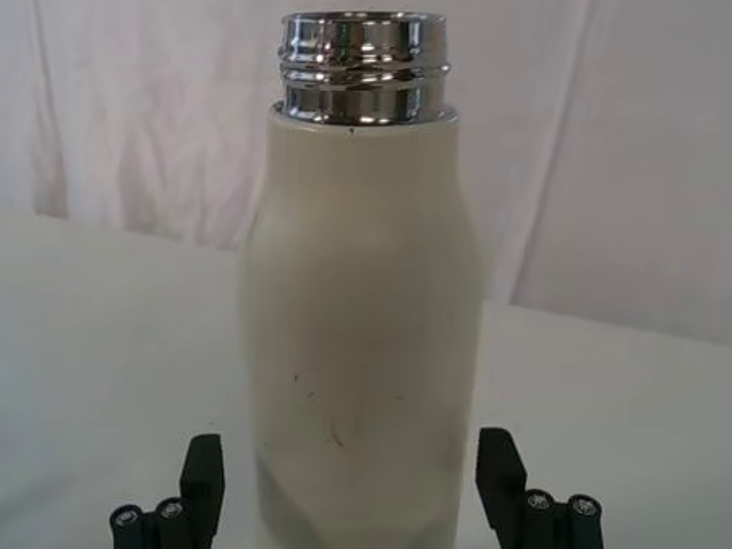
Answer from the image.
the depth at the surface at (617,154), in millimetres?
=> 483 millimetres
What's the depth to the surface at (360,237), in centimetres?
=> 14.4 centimetres
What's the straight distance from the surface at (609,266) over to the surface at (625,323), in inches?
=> 2.0 inches
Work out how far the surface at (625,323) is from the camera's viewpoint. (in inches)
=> 20.9 inches
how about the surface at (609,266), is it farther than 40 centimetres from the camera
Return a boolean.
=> true
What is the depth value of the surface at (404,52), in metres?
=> 0.139 metres
